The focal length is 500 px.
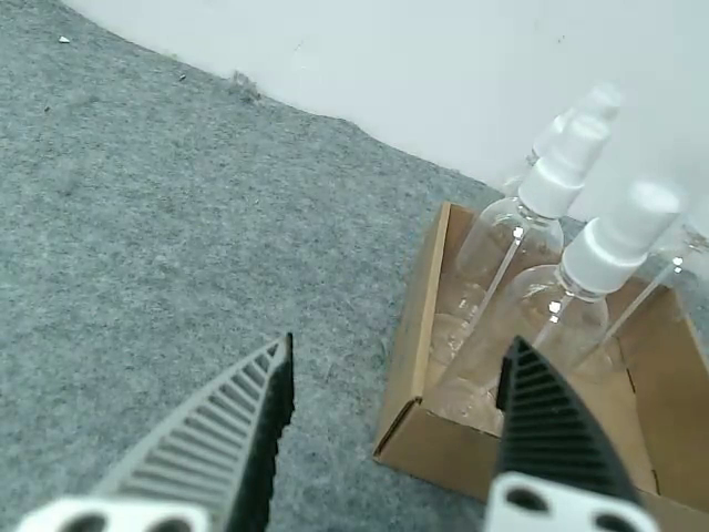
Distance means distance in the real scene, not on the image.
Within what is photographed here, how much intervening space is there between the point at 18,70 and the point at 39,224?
0.195 metres

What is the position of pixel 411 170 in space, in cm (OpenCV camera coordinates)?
(5.6, -9.8, 47.8)

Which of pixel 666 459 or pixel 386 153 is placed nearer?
pixel 666 459

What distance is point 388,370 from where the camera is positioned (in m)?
0.301

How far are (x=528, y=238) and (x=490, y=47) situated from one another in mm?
277

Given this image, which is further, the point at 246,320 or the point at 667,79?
the point at 667,79

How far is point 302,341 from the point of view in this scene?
0.299 metres

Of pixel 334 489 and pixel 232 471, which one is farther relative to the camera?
pixel 334 489

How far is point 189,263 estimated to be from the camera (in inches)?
12.65

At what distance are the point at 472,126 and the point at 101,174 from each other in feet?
1.127

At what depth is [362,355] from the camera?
30.5cm

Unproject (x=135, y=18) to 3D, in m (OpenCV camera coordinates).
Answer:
(-0.218, -0.255, 0.503)

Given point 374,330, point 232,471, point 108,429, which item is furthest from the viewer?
point 374,330

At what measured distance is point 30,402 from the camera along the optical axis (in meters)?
0.233

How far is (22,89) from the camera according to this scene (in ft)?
1.316

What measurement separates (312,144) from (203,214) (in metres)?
0.145

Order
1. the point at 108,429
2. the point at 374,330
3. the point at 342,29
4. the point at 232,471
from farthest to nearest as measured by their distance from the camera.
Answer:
the point at 342,29, the point at 374,330, the point at 108,429, the point at 232,471

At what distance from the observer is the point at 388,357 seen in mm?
310

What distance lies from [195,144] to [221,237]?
0.115 meters

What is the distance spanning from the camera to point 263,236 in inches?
13.98

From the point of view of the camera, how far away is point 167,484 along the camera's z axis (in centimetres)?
8.2

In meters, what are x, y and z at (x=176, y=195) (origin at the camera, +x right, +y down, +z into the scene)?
(-0.128, -0.056, 0.364)

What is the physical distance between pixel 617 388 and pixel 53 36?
56.6 cm
